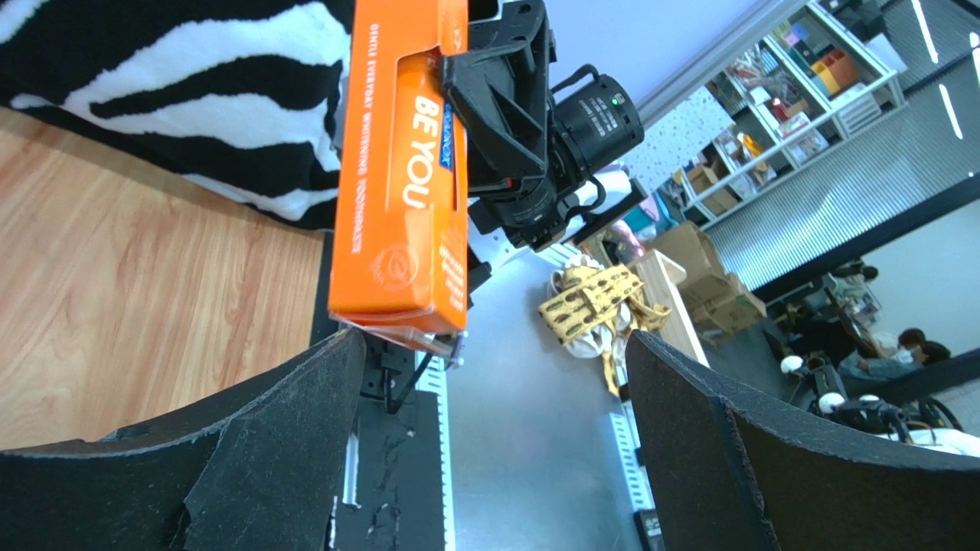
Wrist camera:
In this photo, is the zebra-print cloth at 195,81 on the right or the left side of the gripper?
left
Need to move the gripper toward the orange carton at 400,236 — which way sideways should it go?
left
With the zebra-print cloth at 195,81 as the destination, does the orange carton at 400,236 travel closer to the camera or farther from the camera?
farther
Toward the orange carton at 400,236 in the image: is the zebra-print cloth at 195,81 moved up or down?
down
